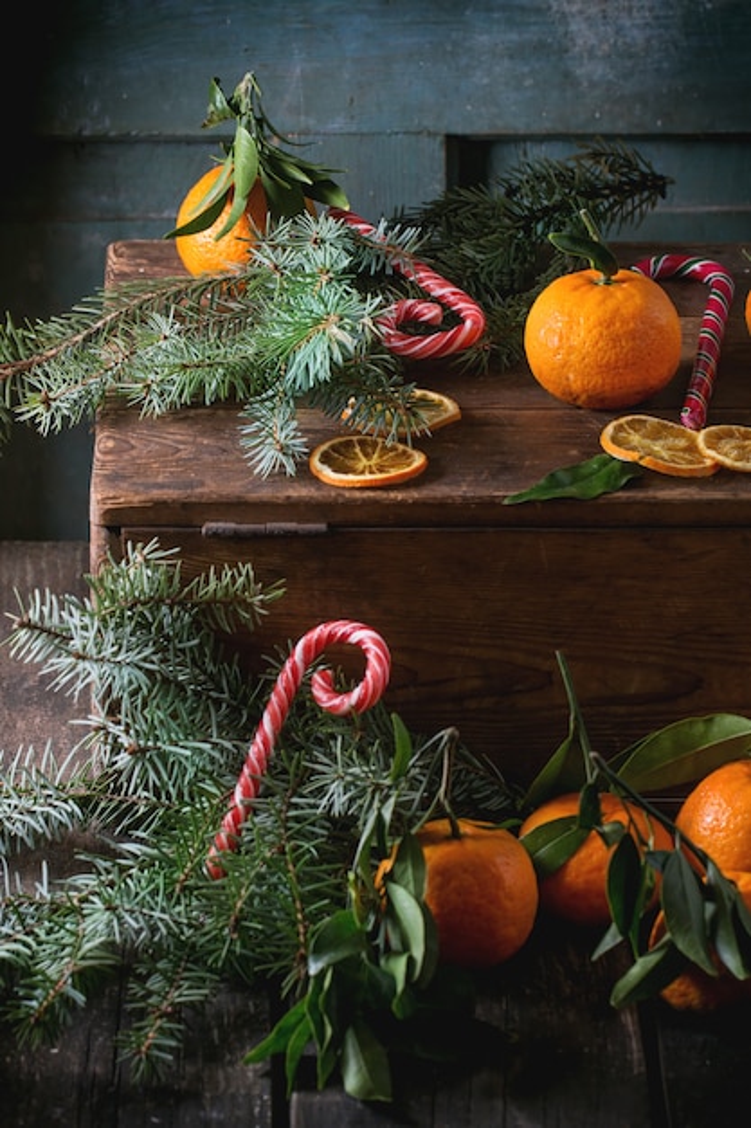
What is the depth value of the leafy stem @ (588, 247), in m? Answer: 1.137 m
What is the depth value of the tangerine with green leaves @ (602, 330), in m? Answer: 1.144 m
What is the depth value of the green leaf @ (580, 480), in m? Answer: 1.124 m
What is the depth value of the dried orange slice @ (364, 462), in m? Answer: 1.134 m
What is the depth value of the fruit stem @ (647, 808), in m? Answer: 1.025 m
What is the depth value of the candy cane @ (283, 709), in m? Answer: 1.098 m
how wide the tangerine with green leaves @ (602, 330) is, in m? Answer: 0.072 m
